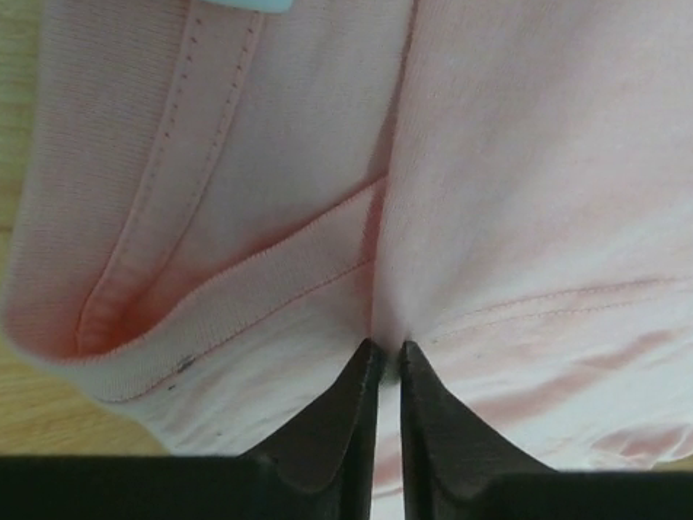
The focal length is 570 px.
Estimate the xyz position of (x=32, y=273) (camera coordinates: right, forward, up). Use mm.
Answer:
(-57, 108, -2)

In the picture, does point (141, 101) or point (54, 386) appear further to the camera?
point (54, 386)

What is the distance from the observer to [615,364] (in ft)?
0.683

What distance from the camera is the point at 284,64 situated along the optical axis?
0.093m

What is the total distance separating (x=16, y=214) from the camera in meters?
0.101

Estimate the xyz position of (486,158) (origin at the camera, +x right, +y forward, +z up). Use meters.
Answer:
(0.029, 0.115, 0.021)

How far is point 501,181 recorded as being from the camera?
0.121 m

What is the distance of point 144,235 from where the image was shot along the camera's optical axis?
10.9 centimetres

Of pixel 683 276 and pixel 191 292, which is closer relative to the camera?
pixel 191 292

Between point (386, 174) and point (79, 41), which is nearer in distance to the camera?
point (79, 41)

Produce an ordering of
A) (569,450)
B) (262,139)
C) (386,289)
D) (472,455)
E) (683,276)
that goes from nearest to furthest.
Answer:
(472,455) < (262,139) < (386,289) < (683,276) < (569,450)

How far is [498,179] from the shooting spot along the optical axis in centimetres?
12.0

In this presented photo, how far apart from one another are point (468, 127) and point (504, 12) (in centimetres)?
2.2

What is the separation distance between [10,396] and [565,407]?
0.193 m

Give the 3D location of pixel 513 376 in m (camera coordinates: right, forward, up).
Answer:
(0.058, 0.191, -0.040)

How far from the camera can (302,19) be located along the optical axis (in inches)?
3.47

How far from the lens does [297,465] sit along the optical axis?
73 mm

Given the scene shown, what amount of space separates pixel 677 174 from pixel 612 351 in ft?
0.279

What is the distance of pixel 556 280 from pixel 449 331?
3.3cm

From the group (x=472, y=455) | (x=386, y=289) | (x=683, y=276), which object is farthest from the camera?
(x=683, y=276)

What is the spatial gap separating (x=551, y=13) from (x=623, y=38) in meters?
0.019

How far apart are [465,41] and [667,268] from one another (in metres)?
0.112

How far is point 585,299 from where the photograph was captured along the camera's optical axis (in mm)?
166
